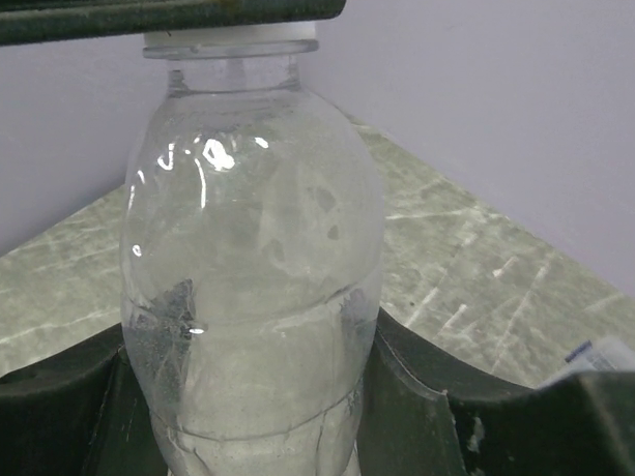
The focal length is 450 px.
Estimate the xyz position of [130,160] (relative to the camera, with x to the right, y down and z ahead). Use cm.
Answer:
(-31.6, -12.9, 73.2)

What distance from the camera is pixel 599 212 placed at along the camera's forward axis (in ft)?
1.879

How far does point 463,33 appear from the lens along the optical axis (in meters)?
0.575

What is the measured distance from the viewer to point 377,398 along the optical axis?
9.6 cm

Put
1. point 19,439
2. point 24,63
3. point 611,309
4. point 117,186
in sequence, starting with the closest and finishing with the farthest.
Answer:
point 19,439
point 24,63
point 611,309
point 117,186

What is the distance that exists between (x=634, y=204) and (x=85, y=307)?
0.690m

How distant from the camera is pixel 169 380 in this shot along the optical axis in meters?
0.080

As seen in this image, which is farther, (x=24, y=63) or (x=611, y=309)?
(x=611, y=309)

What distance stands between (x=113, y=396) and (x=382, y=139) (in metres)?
0.734

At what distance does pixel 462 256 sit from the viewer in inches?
25.04

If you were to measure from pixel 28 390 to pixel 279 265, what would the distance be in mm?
43

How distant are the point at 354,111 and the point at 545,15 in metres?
0.361

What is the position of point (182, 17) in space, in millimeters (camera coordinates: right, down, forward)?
(-20, -33, 65)

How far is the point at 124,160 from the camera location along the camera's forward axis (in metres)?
0.726

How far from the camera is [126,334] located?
0.097 meters

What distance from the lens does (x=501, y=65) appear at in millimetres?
561

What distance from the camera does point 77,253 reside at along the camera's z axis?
63.8 centimetres

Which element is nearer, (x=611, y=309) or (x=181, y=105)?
(x=181, y=105)

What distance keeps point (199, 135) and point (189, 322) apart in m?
0.034

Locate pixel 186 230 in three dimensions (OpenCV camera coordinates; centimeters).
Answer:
(-2.3, -0.1, 7.8)

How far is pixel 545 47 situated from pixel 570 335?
0.340 meters

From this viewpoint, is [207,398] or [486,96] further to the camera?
[486,96]

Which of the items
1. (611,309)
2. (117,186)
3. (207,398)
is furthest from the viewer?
(117,186)
